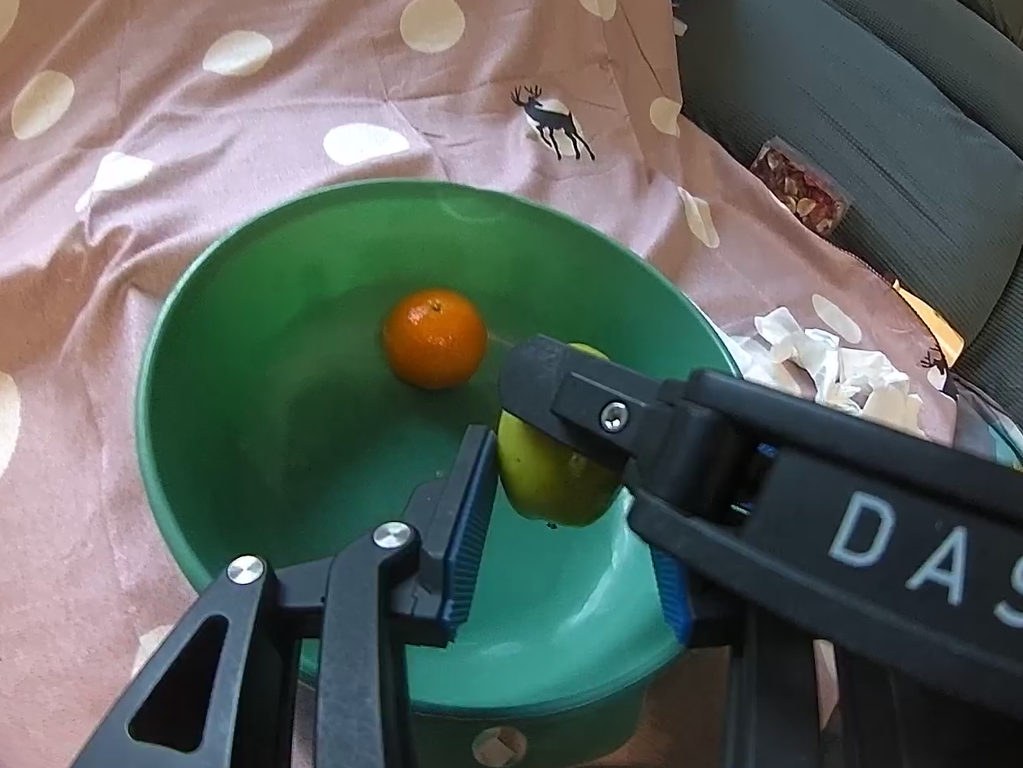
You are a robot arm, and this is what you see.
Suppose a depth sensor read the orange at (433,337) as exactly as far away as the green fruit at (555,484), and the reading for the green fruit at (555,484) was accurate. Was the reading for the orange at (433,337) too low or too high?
too low
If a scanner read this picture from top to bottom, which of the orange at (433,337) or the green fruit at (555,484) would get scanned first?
the orange
